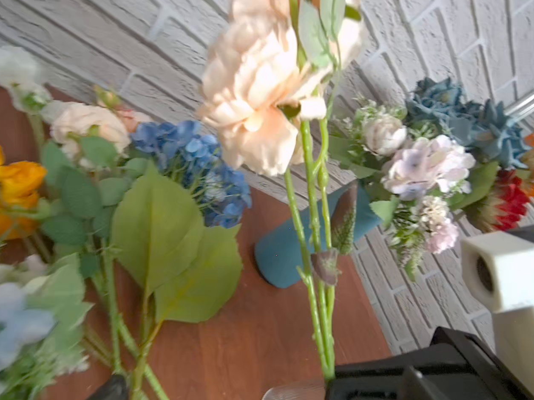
Question: which direction does the blue vase need to go to line up with the gripper, right or left as seen in the picture?
Answer: Left.

Question: In the wrist camera image, does the blue vase need to be moved right or left to be at the blue hydrangea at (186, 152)?
Answer: Left.

Question: Picture-wise, is the blue hydrangea up or down from the blue vase?
Answer: Up.

